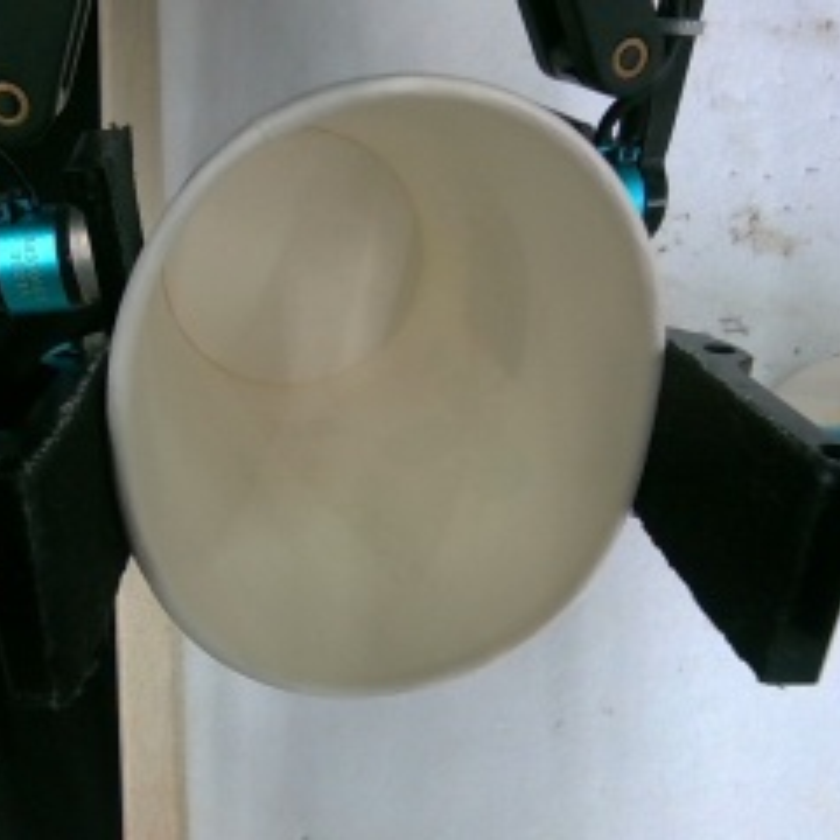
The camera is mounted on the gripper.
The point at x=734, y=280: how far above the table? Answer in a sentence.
It's 0 mm up.

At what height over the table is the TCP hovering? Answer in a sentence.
The tips are 92 mm up.

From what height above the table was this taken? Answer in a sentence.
The camera is at 203 mm.

